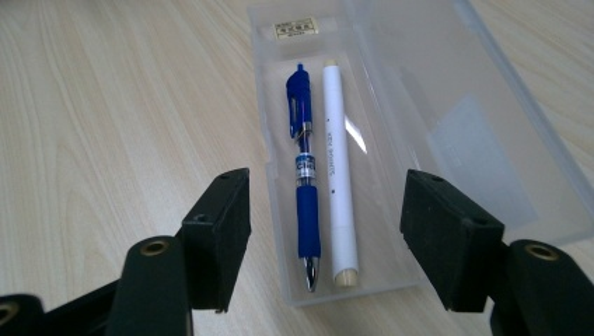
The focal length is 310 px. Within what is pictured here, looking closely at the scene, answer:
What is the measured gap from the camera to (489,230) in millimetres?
68

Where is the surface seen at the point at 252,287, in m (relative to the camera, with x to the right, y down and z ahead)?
(-0.022, 0.061, 0.157)

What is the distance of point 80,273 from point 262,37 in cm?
20.0

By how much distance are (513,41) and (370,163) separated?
0.504ft

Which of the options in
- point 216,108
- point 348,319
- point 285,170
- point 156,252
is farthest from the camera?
point 216,108

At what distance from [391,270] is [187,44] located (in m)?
0.221

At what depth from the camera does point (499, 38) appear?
227 mm

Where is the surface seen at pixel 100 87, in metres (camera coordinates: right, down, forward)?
(-0.145, -0.061, 0.224)

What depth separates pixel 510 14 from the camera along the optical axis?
237 millimetres

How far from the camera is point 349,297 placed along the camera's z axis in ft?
0.500

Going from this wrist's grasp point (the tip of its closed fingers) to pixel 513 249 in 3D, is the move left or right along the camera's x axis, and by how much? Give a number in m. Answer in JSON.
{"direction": "right", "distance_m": 0.038}

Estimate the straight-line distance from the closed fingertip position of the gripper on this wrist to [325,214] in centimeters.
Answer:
6.3

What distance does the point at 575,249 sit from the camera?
0.518ft

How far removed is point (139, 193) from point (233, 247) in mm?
128

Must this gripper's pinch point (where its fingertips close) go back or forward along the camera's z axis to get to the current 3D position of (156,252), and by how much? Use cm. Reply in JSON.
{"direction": "back", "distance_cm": 4.7}

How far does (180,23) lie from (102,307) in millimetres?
249

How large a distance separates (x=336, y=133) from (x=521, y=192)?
0.328 feet

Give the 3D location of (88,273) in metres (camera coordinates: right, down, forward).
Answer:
(-0.112, 0.057, 0.164)

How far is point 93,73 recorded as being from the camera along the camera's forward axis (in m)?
0.232

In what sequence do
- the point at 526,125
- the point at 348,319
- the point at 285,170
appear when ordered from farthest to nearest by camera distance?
1. the point at 285,170
2. the point at 348,319
3. the point at 526,125

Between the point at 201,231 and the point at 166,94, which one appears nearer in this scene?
the point at 201,231

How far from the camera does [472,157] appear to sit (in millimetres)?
121

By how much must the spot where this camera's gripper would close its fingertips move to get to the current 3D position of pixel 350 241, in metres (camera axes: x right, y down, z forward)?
(0.019, 0.028, 0.041)

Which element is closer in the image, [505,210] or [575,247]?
[505,210]

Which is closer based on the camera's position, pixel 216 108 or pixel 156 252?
pixel 156 252

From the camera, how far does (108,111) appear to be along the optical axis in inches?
8.42

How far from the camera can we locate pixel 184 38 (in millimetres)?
244
